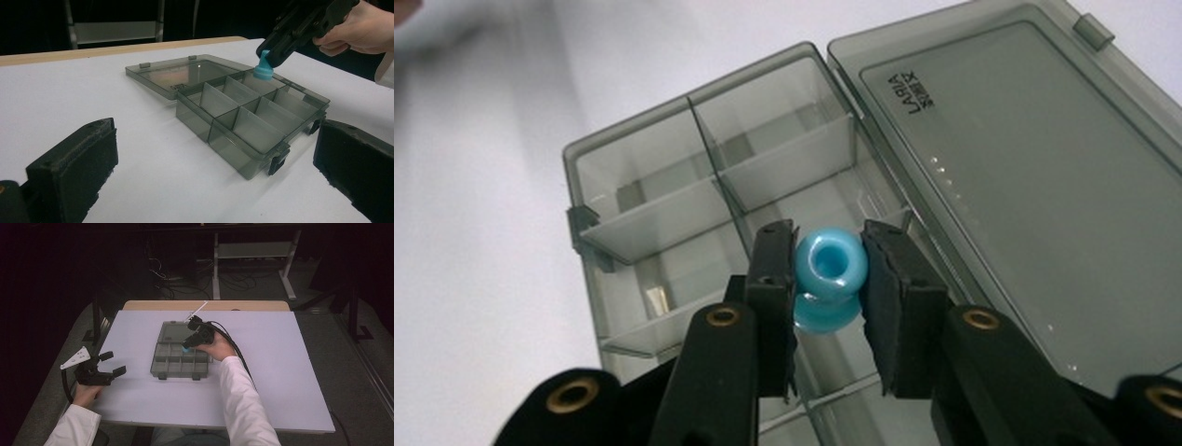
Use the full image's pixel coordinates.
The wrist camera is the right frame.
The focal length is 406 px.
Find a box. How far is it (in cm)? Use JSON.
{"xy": [701, 203], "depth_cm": 18.4}
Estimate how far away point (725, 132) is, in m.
0.219
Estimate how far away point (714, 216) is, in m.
0.197
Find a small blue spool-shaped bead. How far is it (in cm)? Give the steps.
Location: (827, 279)
Edges: (829, 331), (833, 229)
Size in pixels = √((833 - 829)² + (331 - 229)²) = 102 px
True size ≈ 2.5 cm
Distance from the camera = focal length · true size / size in pixels = 406 · 2.5 / 102 = 10.0 cm
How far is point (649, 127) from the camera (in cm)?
19.5
